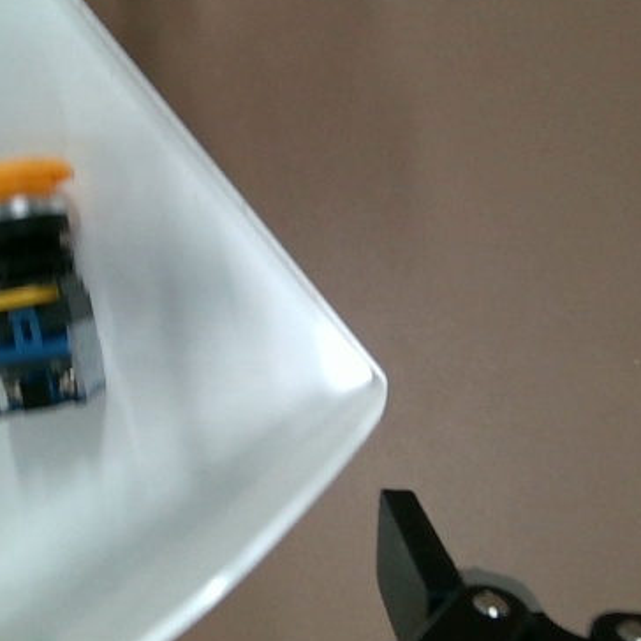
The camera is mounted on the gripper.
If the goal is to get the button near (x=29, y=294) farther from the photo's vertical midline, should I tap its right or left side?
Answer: Right.
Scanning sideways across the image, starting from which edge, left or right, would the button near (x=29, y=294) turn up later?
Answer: Right.
